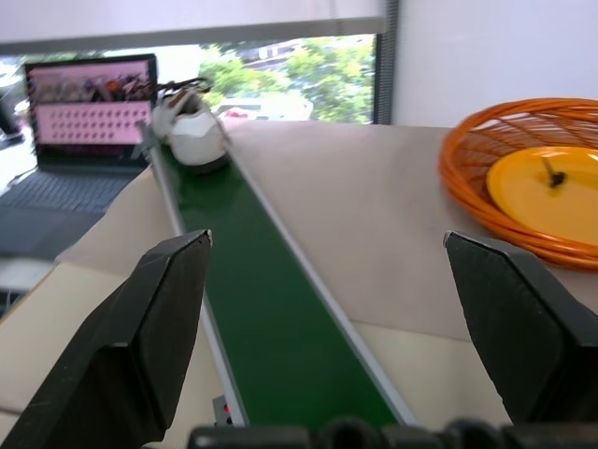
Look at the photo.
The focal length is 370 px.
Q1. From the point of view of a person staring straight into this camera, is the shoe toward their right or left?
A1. right

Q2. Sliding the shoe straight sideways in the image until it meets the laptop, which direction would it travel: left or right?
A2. left

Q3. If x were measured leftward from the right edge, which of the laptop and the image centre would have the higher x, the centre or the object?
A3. the object

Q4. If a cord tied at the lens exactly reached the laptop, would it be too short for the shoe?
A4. no

